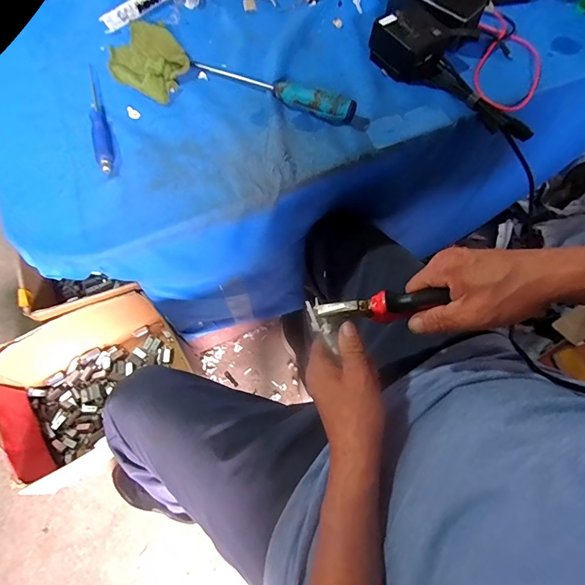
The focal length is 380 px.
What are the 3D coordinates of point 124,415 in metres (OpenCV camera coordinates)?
(-0.218, 0.159, 0.493)

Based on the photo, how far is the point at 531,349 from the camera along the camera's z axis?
989 mm

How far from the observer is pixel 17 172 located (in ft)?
1.43

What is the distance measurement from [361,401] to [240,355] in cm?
71.7

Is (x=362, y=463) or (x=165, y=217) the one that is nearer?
(x=362, y=463)

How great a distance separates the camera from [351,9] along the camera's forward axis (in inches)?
22.90

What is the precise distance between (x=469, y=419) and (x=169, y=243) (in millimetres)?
345

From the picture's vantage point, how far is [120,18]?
553mm

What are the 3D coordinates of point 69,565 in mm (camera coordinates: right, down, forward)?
(-472, 576, 806)

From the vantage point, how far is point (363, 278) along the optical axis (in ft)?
1.79

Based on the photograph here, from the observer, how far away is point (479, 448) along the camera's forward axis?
0.28 m

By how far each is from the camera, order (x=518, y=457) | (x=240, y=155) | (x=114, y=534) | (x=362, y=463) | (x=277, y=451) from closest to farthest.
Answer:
(x=518, y=457) < (x=362, y=463) < (x=277, y=451) < (x=240, y=155) < (x=114, y=534)

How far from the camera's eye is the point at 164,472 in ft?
1.48

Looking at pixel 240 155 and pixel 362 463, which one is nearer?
pixel 362 463

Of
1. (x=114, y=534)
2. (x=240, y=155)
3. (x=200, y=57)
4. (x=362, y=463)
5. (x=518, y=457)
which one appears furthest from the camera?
(x=114, y=534)

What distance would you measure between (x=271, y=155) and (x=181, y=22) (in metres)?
0.28

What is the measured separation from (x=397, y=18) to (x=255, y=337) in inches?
29.57

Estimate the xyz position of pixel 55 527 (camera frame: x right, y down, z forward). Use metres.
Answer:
(-0.518, 0.515, 0.835)

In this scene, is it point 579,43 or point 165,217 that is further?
point 579,43

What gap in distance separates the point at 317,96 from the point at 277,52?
135mm

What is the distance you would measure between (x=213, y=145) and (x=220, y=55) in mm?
169

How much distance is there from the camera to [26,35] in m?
0.56

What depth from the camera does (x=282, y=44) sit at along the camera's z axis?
0.55 m
